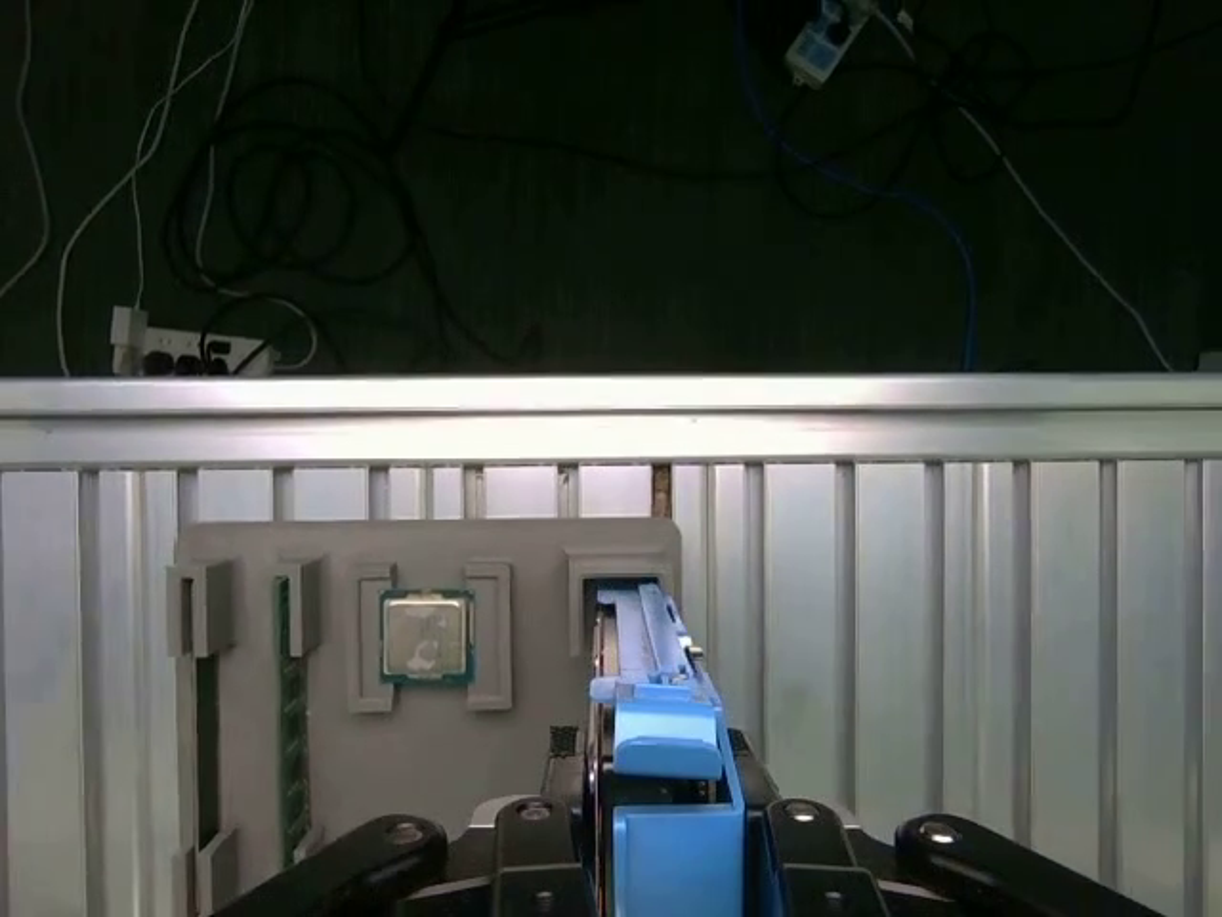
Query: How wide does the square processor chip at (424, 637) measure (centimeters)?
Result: 3.6 centimeters.
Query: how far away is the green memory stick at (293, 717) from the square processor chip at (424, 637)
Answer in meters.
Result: 0.061 meters.
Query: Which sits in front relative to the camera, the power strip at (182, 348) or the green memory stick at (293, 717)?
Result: The green memory stick.
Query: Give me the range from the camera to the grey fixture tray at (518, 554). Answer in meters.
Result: 0.313 meters.
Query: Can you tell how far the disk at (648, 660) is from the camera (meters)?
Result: 0.174 meters.
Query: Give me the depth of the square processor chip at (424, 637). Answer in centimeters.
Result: 30.0 centimeters.
